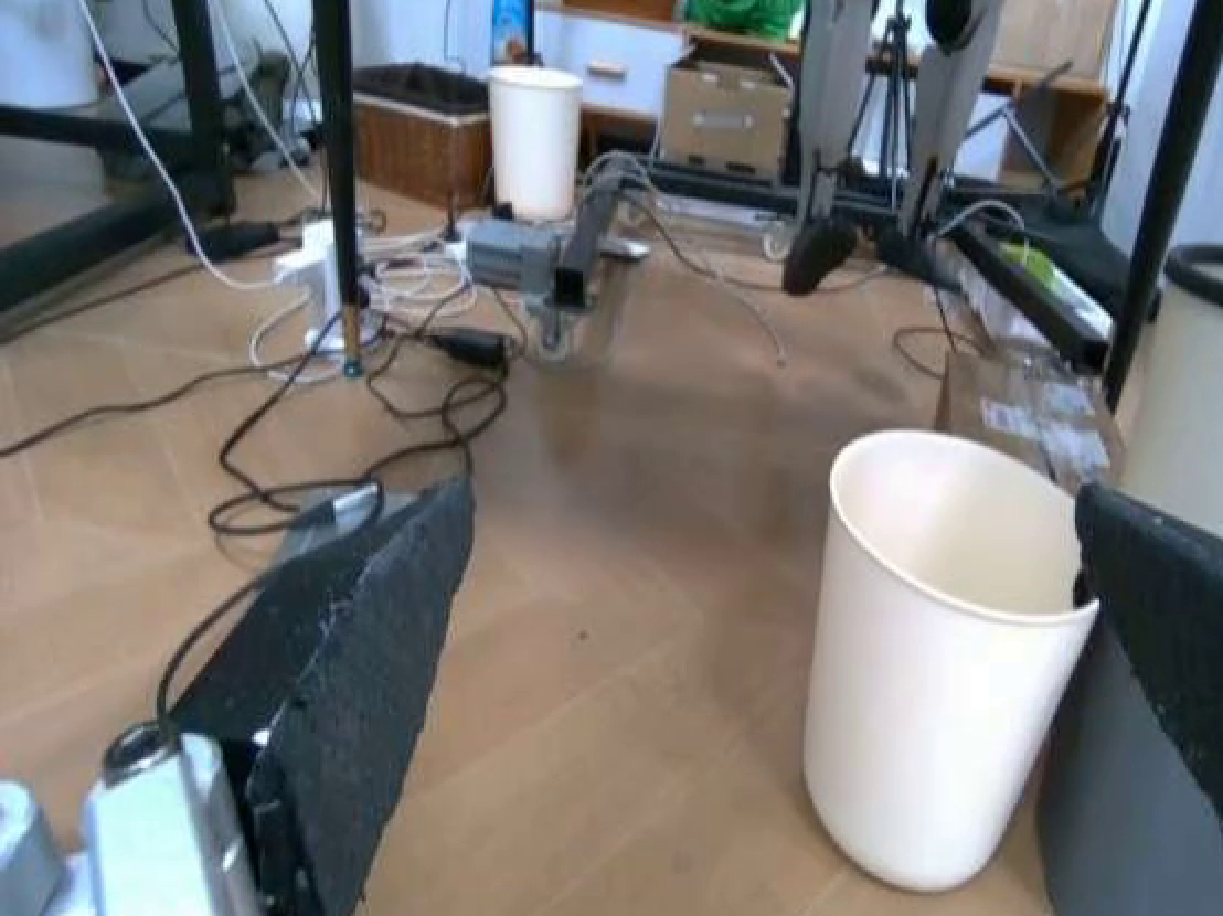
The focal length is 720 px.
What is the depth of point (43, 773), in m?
0.61
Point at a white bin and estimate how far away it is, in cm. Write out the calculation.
Pixel: (950, 634)
Edges: (815, 649), (1068, 675)
Size in the image = √((1068 - 815)² + (675 - 649)²) = 254 px
True size ≈ 19.2 cm
Distance from the camera = focal length · true size / size in the image = 720 · 19.2 / 254 = 54.4 cm
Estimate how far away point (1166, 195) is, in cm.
99.7
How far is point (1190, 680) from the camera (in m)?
0.10
